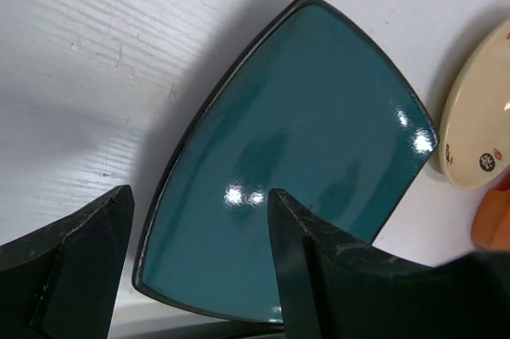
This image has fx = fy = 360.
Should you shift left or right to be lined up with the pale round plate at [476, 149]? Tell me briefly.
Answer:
Relative to the gripper, the pale round plate at [476, 149] is on the right.
